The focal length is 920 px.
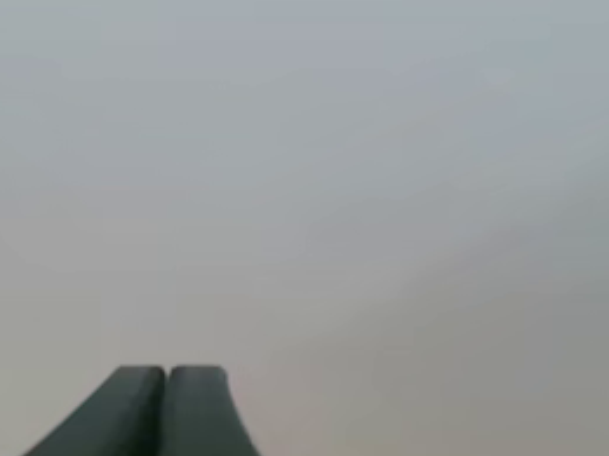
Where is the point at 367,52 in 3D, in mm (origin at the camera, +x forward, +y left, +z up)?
(468, -32, 90)

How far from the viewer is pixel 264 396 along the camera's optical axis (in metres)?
0.533

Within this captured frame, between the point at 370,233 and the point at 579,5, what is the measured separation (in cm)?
16.0

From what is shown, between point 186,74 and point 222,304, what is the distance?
5.15 inches

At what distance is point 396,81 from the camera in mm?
474

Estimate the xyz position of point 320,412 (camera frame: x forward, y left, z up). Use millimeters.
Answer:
(537, -9, -106)

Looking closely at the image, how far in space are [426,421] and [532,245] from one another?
121 mm

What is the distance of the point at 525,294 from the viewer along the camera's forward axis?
20.31 inches

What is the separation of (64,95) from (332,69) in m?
0.140

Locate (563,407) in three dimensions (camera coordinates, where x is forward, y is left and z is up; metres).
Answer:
(0.540, -0.149, -0.103)

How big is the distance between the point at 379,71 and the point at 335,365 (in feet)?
0.557

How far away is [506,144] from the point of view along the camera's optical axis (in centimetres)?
48.7

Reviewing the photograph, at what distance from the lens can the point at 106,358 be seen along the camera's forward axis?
1.716 ft

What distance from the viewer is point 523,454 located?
0.549 m

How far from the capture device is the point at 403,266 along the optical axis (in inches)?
20.02

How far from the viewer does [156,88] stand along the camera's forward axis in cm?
47.2

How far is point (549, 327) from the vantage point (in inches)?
20.59
